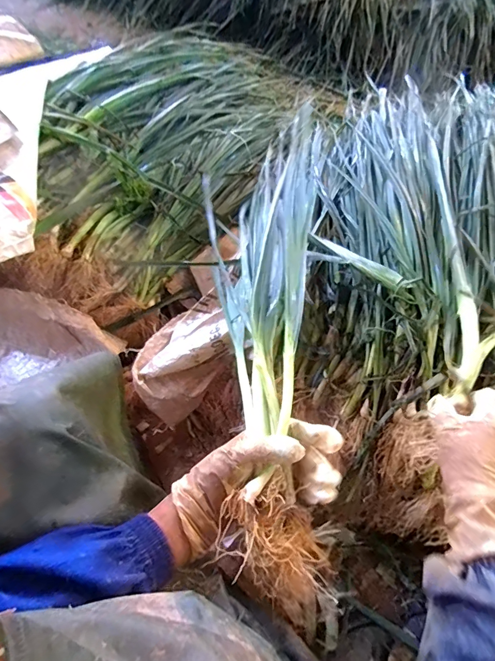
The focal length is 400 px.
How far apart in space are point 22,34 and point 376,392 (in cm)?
146.9

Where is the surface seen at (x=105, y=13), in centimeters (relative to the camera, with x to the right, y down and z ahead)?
(-56.5, -125.9, 159.6)

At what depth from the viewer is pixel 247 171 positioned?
0.954 meters

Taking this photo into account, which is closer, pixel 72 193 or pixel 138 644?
pixel 138 644

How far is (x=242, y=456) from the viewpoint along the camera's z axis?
37.2 cm

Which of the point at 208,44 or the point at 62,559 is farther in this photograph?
the point at 208,44

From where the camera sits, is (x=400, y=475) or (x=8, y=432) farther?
(x=400, y=475)

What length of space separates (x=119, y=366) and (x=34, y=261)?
0.379m

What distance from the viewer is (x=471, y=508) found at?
0.332 meters

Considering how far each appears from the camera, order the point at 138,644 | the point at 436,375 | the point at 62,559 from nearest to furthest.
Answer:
the point at 138,644 < the point at 62,559 < the point at 436,375

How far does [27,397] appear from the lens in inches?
13.69

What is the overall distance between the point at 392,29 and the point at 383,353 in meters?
1.440

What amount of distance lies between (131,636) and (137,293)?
0.621 metres

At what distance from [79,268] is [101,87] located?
430mm

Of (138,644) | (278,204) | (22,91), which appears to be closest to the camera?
(138,644)

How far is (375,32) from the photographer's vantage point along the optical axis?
1.411 meters

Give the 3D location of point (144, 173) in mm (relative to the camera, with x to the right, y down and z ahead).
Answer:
(-211, -324, 828)

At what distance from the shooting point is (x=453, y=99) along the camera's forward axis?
782 millimetres

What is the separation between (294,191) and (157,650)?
73.1cm

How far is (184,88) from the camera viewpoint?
97.9cm

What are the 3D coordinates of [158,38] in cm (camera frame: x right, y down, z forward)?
(-23.3, -76.7, 105.7)

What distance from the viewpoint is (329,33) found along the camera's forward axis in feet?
4.616

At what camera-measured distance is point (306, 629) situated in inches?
25.16
